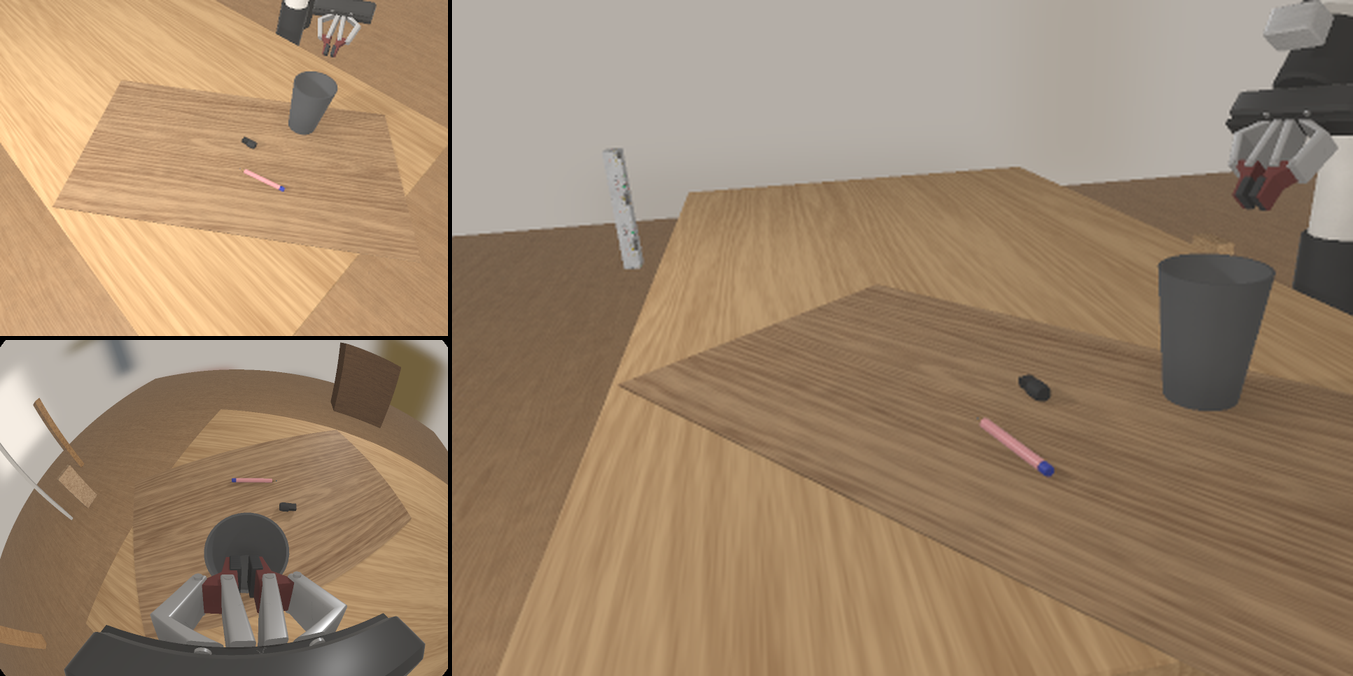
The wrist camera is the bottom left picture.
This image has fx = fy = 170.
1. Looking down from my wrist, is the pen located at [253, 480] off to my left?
No.
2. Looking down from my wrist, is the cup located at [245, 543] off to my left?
No.
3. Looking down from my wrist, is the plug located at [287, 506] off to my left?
No.
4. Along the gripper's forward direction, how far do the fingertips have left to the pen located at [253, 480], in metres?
About 0.257 m, forward only.
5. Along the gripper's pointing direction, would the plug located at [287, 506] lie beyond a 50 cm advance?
No.
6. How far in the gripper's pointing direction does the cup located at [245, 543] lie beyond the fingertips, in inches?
Around 5.1 in to go.
